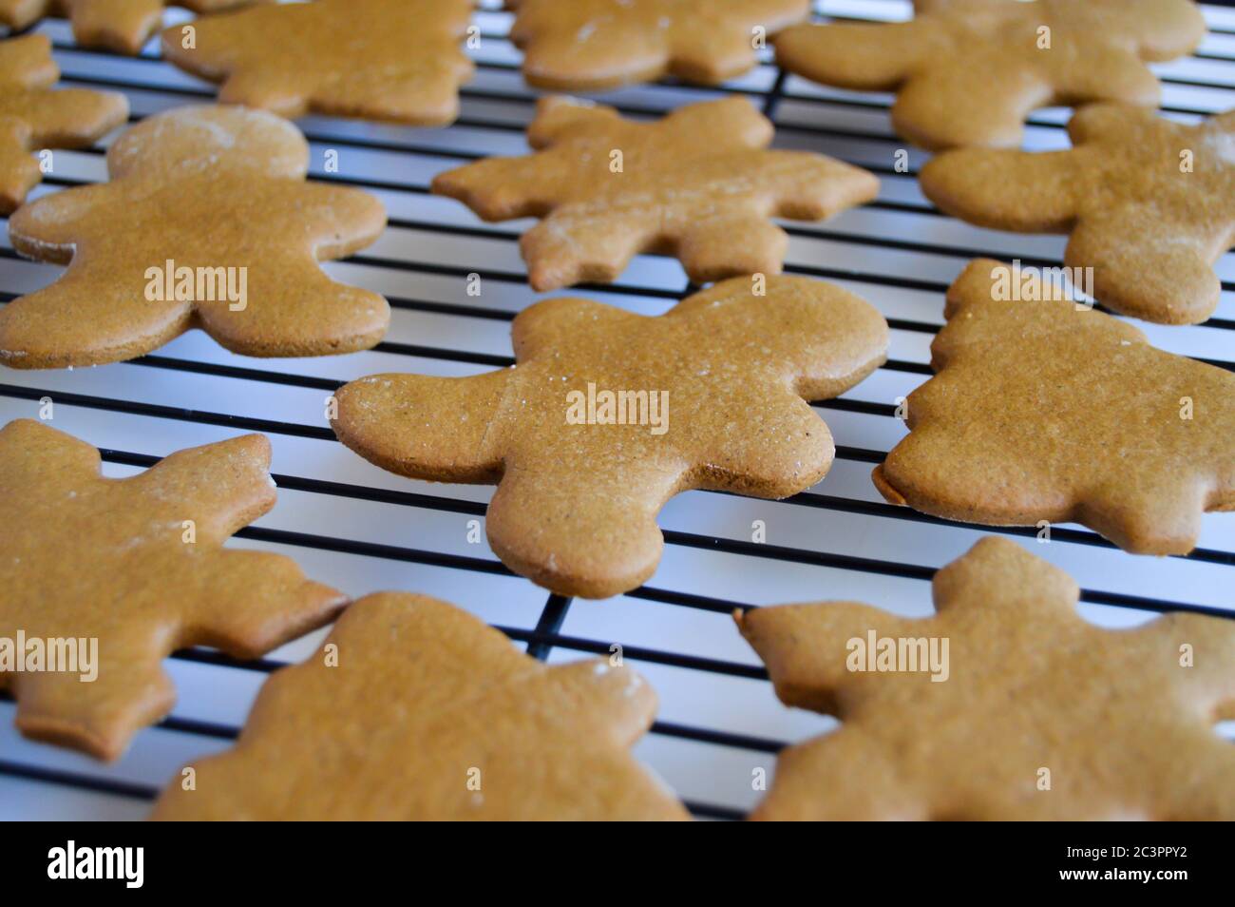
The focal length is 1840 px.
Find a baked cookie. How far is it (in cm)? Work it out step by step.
Pixel: (622, 421)
Edges: (367, 458), (882, 355)
Size in the image = √((882 - 367)² + (458 - 355)²) = 525 px
True size ≈ 8.0 cm
Depth = focal length · true size / size in the image = 1840 · 8.0 / 525 = 28.0 cm
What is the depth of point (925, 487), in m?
0.272
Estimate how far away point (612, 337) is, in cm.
29.4
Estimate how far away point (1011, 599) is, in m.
0.252
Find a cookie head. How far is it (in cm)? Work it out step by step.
Pixel: (209, 144)
Edges: (107, 149), (305, 143)
Size in the image = √((305 - 107)² + (149 - 143)²) = 198 px
True size ≈ 3.6 cm
Depth = focal length · true size / size in the image = 1840 · 3.6 / 198 = 33.5 cm
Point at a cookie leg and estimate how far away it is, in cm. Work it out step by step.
Pixel: (580, 526)
Edges: (486, 528), (655, 523)
Size in the image = √((655 - 486)² + (528 - 523)²) = 169 px
True size ≈ 2.4 cm
Depth = focal length · true size / size in the image = 1840 · 2.4 / 169 = 26.1 cm
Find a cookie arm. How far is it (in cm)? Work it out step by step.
Pixel: (425, 424)
Edges: (336, 415), (501, 433)
Size in the image = √((501 - 336)² + (433 - 415)²) = 166 px
True size ≈ 2.5 cm
Depth = focal length · true size / size in the image = 1840 · 2.5 / 166 = 27.7 cm
